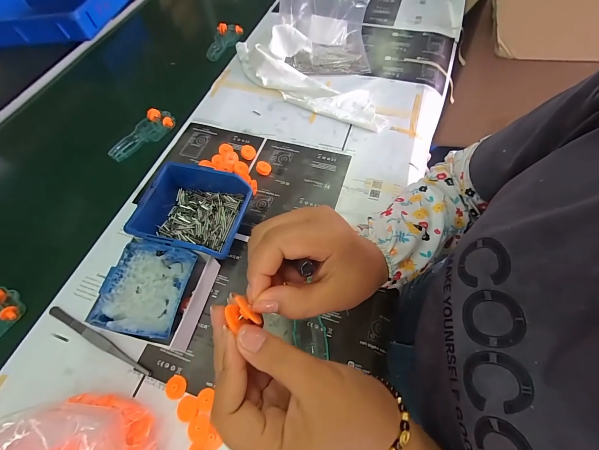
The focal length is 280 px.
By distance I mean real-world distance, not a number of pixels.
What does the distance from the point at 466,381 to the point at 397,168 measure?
0.31m

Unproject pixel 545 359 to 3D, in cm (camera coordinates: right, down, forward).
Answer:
(14.4, 7.8, 16.6)

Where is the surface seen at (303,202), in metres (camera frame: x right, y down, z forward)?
(0.006, -0.033, 0.412)

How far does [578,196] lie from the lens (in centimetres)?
16.7

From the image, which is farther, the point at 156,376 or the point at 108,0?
the point at 108,0

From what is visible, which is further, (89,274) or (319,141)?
(319,141)

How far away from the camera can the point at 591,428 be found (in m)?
0.14

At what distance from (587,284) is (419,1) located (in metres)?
0.77

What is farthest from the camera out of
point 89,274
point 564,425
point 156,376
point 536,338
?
point 89,274

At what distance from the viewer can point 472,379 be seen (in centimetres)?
19.0

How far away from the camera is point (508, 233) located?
197mm

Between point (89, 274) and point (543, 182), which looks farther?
point (89, 274)

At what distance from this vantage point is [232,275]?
36.2 cm

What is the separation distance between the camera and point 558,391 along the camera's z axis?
0.507ft

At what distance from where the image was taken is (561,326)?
0.16 m

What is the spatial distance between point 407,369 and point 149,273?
0.34 m

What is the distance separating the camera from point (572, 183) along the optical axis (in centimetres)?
17.3

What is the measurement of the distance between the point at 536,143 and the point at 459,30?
21.49 inches

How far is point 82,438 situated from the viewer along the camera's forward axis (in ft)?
0.72

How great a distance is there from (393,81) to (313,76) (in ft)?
0.50

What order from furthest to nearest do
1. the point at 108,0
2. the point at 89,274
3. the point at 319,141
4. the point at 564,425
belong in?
the point at 108,0
the point at 319,141
the point at 89,274
the point at 564,425

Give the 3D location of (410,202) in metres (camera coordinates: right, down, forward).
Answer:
(0.119, -0.024, 0.304)

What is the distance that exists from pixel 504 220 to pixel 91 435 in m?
0.35
